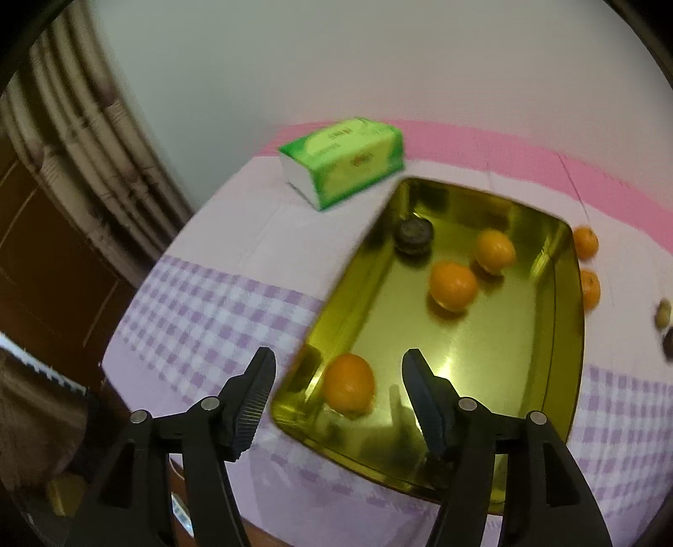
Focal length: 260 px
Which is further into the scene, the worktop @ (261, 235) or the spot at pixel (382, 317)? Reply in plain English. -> Checking the worktop @ (261, 235) against the spot at pixel (382, 317), the farther from the camera turns out to be the worktop @ (261, 235).
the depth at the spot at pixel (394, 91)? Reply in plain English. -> The spot at pixel (394, 91) appears at a camera distance of 363mm.
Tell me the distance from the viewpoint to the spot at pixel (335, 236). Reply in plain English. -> Along the camera's viewing axis, the spot at pixel (335, 236) is 263mm out.
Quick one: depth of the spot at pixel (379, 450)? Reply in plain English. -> The spot at pixel (379, 450) sits 148mm from the camera.
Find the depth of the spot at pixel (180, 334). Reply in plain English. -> Measured from the camera, the spot at pixel (180, 334) is 234mm away.
